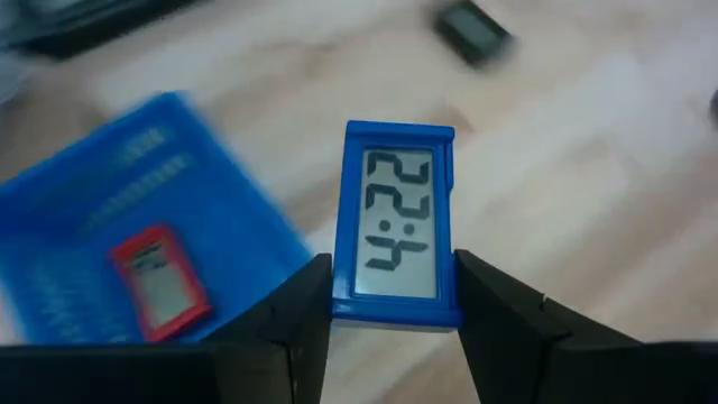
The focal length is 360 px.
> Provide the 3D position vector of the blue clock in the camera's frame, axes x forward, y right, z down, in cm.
(10.1, 0.9, 1.9)
